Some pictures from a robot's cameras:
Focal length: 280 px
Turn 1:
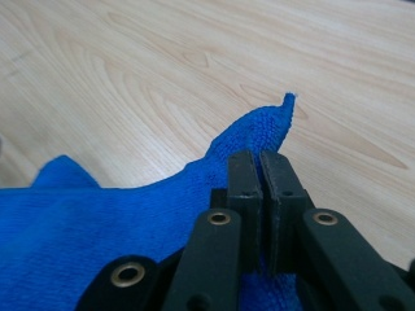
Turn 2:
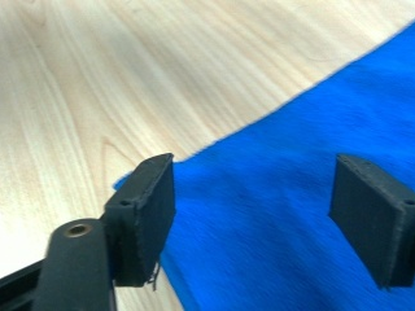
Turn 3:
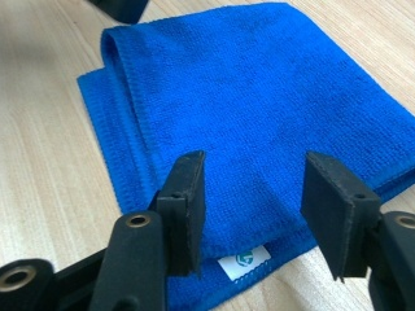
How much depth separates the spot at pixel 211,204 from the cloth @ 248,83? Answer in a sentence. The depth gap between the spot at pixel 211,204 and the farther cloth @ 248,83 is 1.3 inches.
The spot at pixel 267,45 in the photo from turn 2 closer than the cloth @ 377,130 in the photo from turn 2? No
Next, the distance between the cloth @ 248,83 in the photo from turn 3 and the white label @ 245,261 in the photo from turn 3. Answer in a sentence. The vector from the cloth @ 248,83 in the photo from turn 3 to the white label @ 245,261 in the photo from turn 3 has a length of 3.9 inches.
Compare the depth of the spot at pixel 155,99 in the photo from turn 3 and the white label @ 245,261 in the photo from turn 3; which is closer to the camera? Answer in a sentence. Depth-wise, of the spot at pixel 155,99 in the photo from turn 3 and the white label @ 245,261 in the photo from turn 3, the nearer is the white label @ 245,261 in the photo from turn 3.
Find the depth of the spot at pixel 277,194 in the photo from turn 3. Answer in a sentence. The z-distance from the camera to the spot at pixel 277,194 in the photo from turn 3 is 5.1 inches.
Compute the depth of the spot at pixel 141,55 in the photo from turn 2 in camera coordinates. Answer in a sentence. The camera sees the spot at pixel 141,55 in the photo from turn 2 at a depth of 8.3 inches.
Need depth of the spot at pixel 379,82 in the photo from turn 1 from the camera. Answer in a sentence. The camera depth at the spot at pixel 379,82 in the photo from turn 1 is 8.2 inches.
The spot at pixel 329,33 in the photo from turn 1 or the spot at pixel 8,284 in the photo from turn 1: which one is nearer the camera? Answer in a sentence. Between the spot at pixel 329,33 in the photo from turn 1 and the spot at pixel 8,284 in the photo from turn 1, the one that comes first in depth is the spot at pixel 8,284 in the photo from turn 1.
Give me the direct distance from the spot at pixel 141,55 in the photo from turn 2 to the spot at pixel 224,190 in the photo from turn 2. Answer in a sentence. A string stretched from the spot at pixel 141,55 in the photo from turn 2 to the spot at pixel 224,190 in the photo from turn 2 would measure 5.0 inches.
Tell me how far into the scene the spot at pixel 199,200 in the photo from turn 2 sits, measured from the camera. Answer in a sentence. The distance between the lens and the spot at pixel 199,200 in the photo from turn 2 is 5.7 inches.
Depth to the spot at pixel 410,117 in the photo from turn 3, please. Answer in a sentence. The spot at pixel 410,117 in the photo from turn 3 sits 4.9 inches from the camera.
